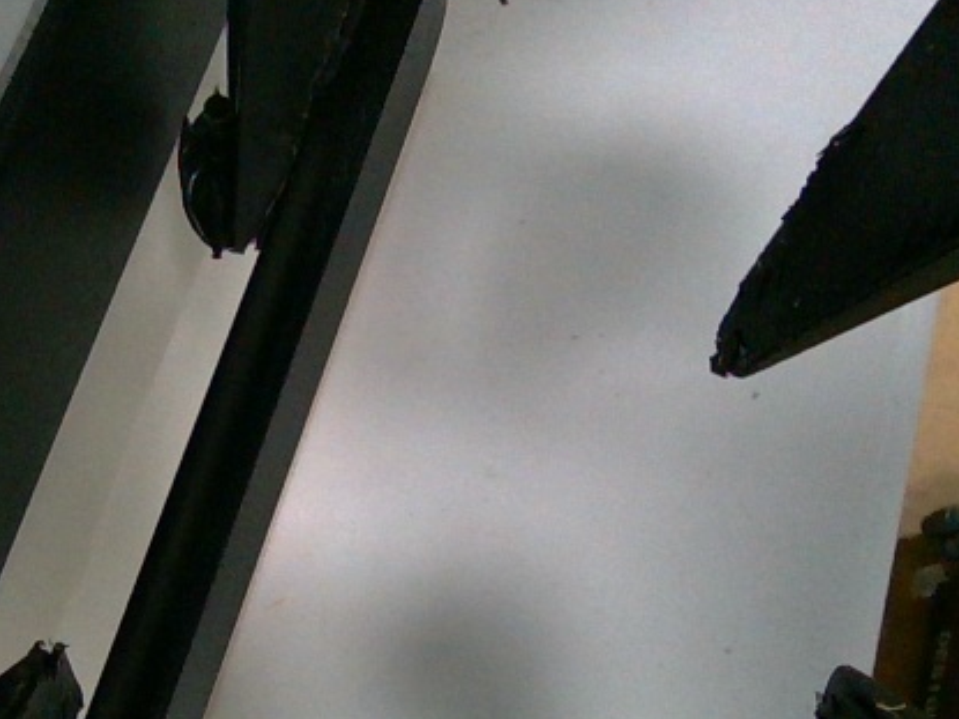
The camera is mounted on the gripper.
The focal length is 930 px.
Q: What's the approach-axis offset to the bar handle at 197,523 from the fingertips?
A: 1.0 centimetres ahead.
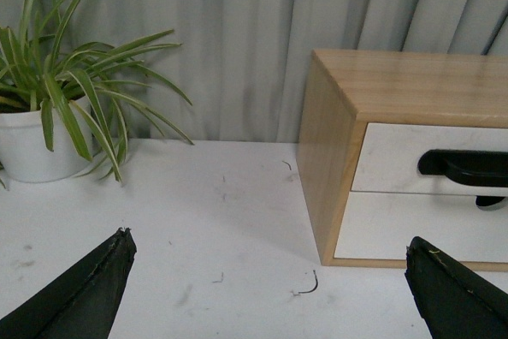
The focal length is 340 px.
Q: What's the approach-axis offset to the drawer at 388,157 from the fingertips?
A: 22.2 centimetres ahead.
